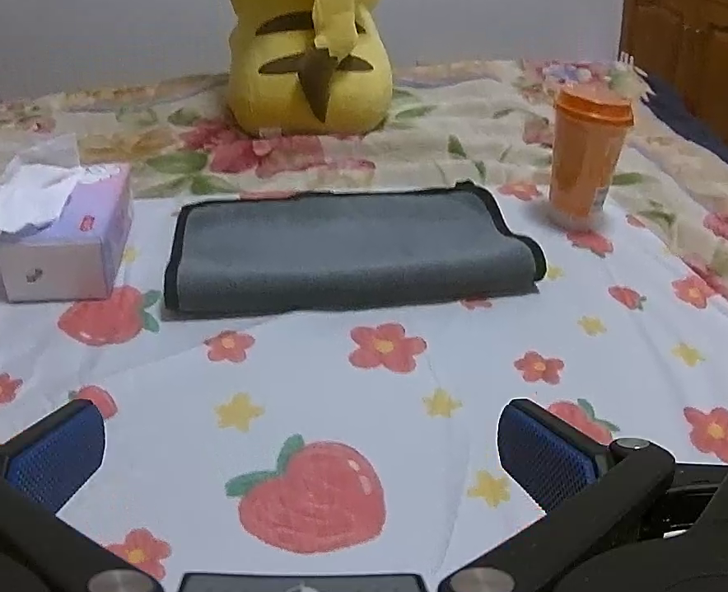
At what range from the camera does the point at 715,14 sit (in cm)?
143.7

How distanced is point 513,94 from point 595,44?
1.17 meters

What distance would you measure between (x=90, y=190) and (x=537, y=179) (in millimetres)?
527

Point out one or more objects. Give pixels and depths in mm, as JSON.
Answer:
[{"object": "orange lidded cup", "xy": [589, 155], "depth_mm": 554}, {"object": "tissue box", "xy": [66, 237], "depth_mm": 425}, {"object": "flower-print sheet", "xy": [383, 378], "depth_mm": 402}, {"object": "grey black-edged towel", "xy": [350, 254], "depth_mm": 505}]

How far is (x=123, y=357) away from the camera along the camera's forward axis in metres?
0.40

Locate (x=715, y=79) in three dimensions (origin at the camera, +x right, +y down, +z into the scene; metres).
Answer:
(1.046, -0.609, 1.505)

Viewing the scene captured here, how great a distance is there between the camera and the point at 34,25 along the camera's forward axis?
1493mm

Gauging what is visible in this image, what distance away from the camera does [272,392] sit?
383 mm

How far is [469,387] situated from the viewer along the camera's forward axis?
398 millimetres

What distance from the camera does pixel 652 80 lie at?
1.13 metres

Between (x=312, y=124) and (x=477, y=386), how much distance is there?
521mm

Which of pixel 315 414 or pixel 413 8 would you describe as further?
pixel 413 8

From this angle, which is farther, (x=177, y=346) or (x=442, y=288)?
(x=442, y=288)

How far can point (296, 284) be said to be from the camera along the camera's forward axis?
45.6cm

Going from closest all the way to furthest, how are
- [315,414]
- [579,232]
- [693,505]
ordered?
[693,505] < [315,414] < [579,232]

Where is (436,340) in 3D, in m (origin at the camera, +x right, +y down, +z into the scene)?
(0.053, 0.032, 0.441)

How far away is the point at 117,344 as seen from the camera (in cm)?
41.2

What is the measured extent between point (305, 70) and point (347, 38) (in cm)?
7.0
